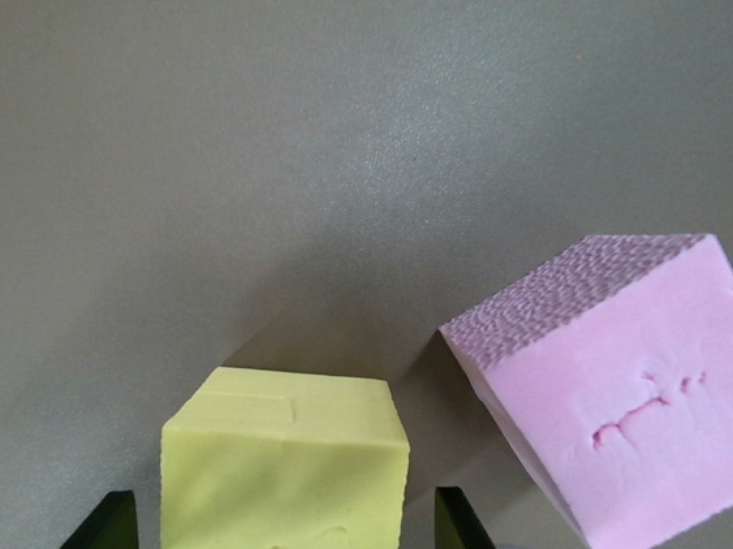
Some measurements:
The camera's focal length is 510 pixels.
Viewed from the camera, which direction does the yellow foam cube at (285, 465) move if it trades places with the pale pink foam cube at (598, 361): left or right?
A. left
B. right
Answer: B.
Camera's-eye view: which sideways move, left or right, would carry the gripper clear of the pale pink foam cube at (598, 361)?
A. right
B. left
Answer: B.
